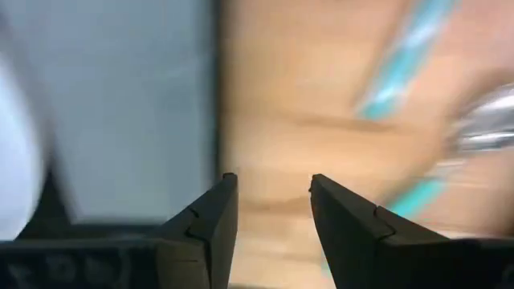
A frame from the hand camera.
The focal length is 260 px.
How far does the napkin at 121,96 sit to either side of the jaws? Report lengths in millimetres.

94mm left

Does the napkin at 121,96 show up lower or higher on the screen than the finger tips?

higher

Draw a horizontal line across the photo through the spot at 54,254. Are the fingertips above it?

yes

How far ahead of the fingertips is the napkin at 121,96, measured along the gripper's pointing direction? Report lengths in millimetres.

66mm

